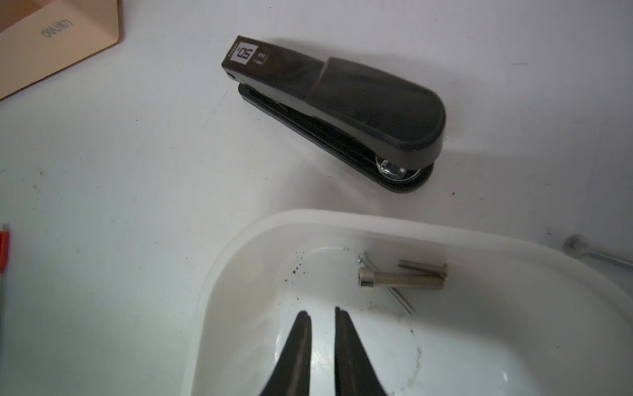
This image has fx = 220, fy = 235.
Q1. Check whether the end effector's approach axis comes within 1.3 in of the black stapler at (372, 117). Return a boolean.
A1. False

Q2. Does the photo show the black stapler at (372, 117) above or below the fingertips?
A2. Above

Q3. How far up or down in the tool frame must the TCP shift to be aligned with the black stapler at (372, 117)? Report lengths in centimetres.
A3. 7.3 cm up

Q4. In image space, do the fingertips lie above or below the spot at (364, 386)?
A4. Above

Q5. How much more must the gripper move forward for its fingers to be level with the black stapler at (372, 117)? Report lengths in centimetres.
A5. 3.9 cm

